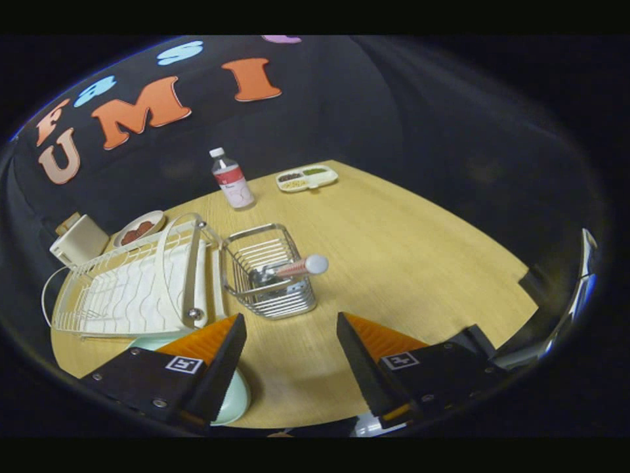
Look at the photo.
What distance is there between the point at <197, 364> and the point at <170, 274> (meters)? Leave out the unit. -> 0.289
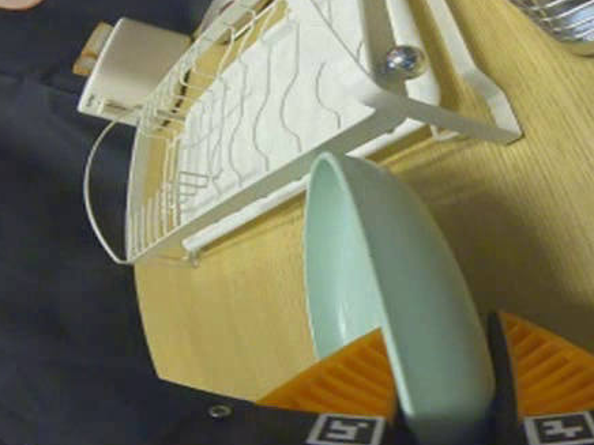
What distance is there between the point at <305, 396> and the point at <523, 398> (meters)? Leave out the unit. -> 0.058
